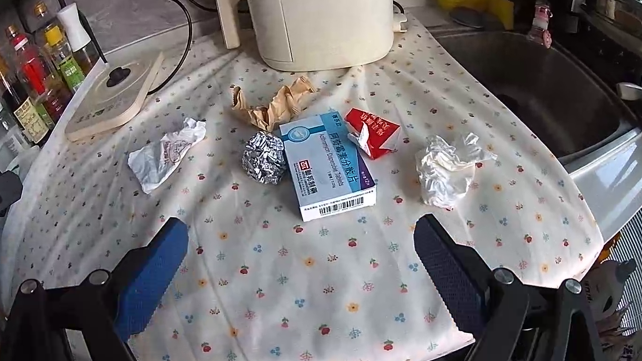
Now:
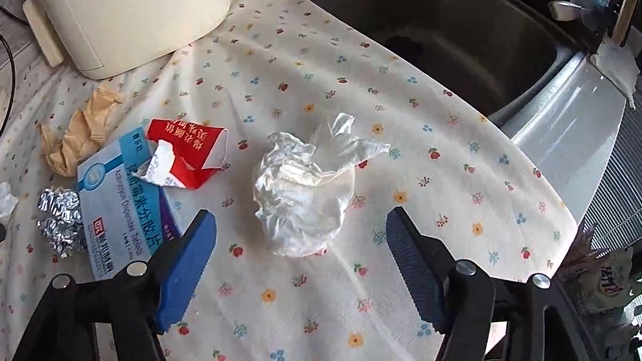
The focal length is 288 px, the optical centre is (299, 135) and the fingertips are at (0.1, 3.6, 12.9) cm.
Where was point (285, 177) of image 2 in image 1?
[438, 160]
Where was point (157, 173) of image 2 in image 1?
[362, 140]
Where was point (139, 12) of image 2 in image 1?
[334, 32]
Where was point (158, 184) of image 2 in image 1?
[359, 148]
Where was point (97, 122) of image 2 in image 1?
[294, 100]
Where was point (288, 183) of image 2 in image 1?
[438, 164]
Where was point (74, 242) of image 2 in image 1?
[273, 173]
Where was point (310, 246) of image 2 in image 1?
[447, 201]
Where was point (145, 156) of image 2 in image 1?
[344, 130]
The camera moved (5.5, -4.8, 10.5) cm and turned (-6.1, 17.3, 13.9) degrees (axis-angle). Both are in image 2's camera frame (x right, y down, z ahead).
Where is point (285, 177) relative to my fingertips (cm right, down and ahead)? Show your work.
Same point in image 1: (438, 160)
Lens distortion: small
Corrected for the turn = (438, 160) rotated by (6.1, -17.3, -13.9) degrees = (341, 107)
Parallax in y = 107 - 177 = -70 px
Pixels from centre = 107 - 135 = -28 px
Depth = (focal length · move down - pixels from centre · move ahead) / parallax = (288 · (-4.8) - (-28) · 10.5) / (-70) = (-1382.4 - (-294)) / (-70) = -1088.4 / (-70) = 15.5 cm
Right of the camera = (x - centre x) · depth / focal length = (285 - 299) · 15.5 / 288 = -0.8 cm
Down from the camera = (y - centre y) · depth / focal length = (177 - 135) · 15.5 / 288 = 2.3 cm
From the fingertips = (right, down, depth) - fingertips = (-0.8, 2.3, 15.5) - (0.1, 3.6, 12.9) = (-0.9, -1.3, 2.6) cm
Between the fingers? no
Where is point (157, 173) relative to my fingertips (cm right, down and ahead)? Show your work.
Same point in image 1: (362, 140)
Lens distortion: too large to triangulate
Depth by eye ≈ 14.5 cm
Right of the camera ≈ -7.8 cm
Down from the camera ≈ 2.1 cm
From the fingertips = (right, down, depth) - fingertips = (-7.8, 2.1, 14.5) - (0.1, 3.6, 12.9) = (-7.9, -1.5, 1.6) cm
Between the fingers? no
